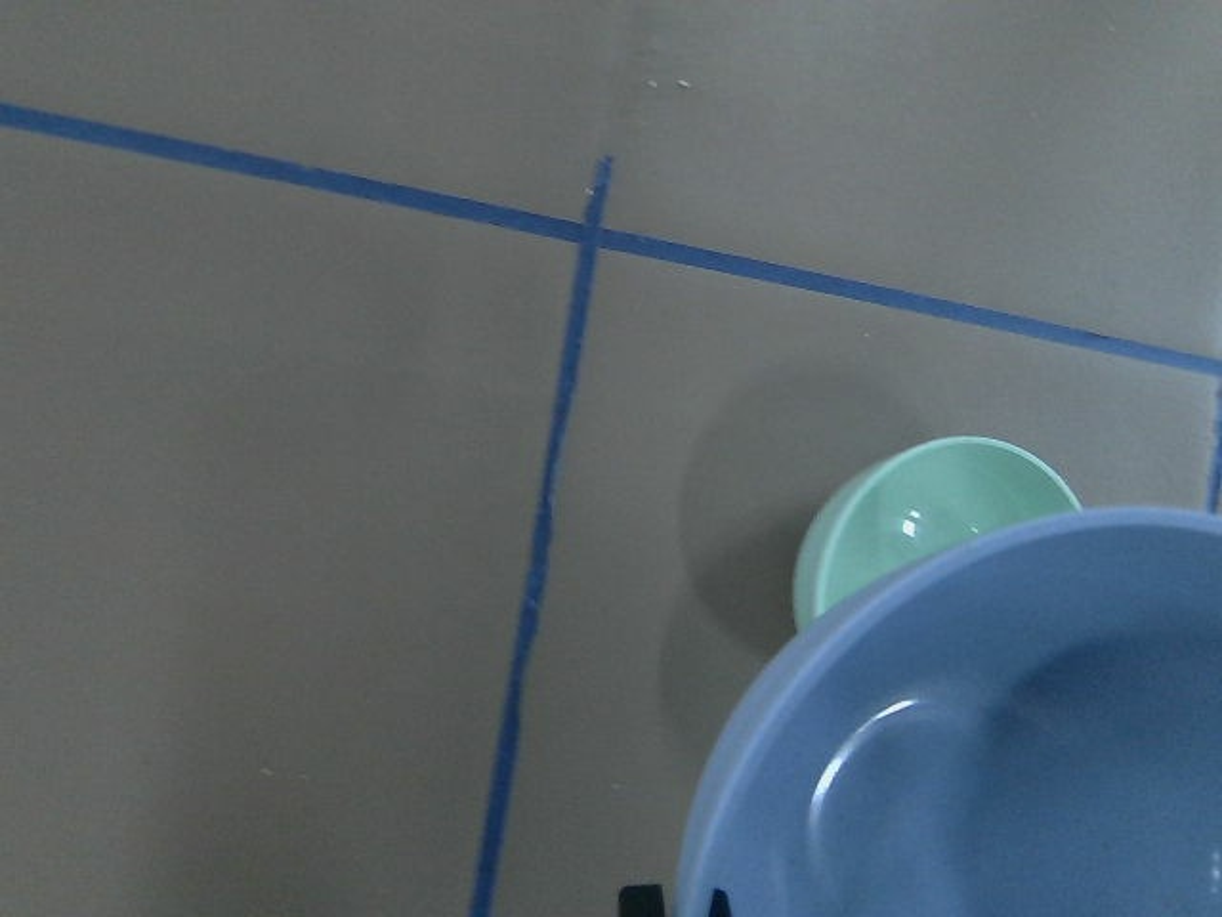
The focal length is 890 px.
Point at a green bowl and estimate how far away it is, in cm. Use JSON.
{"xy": [957, 488], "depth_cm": 43.5}
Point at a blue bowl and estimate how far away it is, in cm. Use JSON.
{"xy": [986, 740], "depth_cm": 20.8}
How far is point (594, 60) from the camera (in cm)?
43.4
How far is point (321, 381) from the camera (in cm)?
40.3
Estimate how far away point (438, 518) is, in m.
0.41
